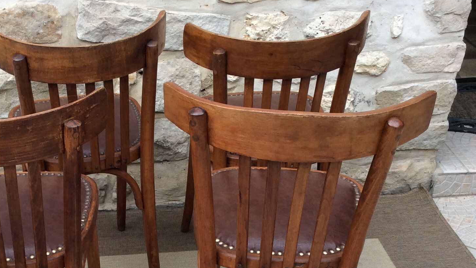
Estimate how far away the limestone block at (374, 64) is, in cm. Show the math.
Opposite edges: (355, 63), (389, 63)
Physical span ~ 11.6 cm
Apparent span = 389 - 355 = 34 px
Focal length ~ 780 px
Depth = focal length * physical span / apparent span = 780 * 11.6 / 34 = 266.1 cm
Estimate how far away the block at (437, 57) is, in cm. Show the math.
Opposite edges: (401, 58), (463, 57)
Physical span ~ 21.8 cm
Apparent span = sqrt((463 - 401)**2 + (58 - 57)**2) = 62 px
Depth = focal length * physical span / apparent span = 780 * 21.8 / 62 = 274.3 cm
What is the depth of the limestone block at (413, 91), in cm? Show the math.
Opposite edges: (376, 91), (454, 97)
Physical span ~ 26.5 cm
Apparent span = sqrt((454 - 376)**2 + (97 - 91)**2) = 78 px
Depth = focal length * physical span / apparent span = 780 * 26.5 / 78 = 265.0 cm
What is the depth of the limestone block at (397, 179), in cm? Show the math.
Opposite edges: (341, 172), (435, 162)
Physical span ~ 35.4 cm
Apparent span = sqrt((435 - 341)**2 + (172 - 162)**2) = 95 px
Depth = focal length * physical span / apparent span = 780 * 35.4 / 95 = 290.7 cm
